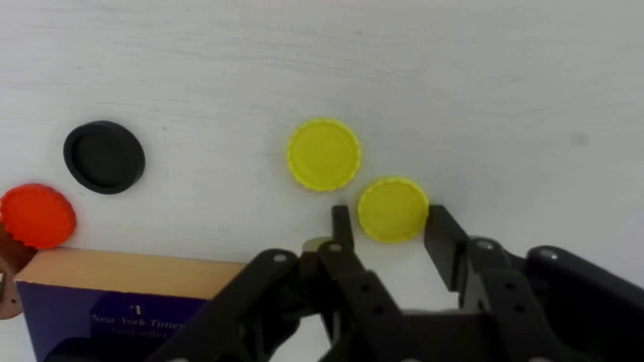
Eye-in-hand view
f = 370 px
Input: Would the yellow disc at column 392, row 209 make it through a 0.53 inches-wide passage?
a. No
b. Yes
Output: a.
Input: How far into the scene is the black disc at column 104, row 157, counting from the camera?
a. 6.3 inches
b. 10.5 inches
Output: a.
